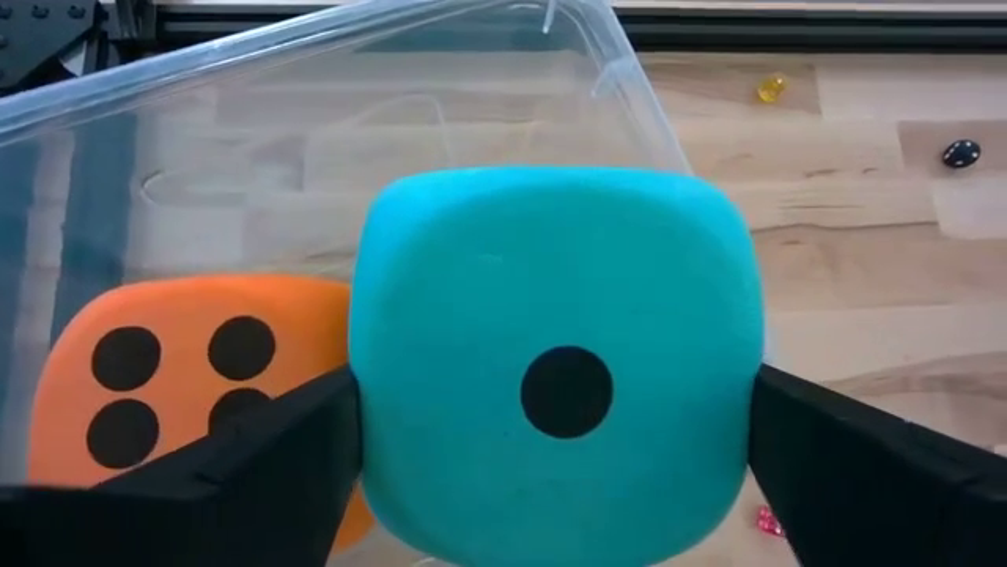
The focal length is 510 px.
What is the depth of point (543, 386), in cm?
9.4
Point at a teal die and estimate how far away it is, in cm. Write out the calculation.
Pixel: (557, 307)
Endpoints: (351, 366), (759, 366)
Apparent span = 759 − 351 = 408 px
True span ≈ 7.6 cm
Depth = focal length × true span / apparent span = 510 × 7.6 / 408 = 9.5 cm
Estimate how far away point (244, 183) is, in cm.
31.1
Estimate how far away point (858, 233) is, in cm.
33.4
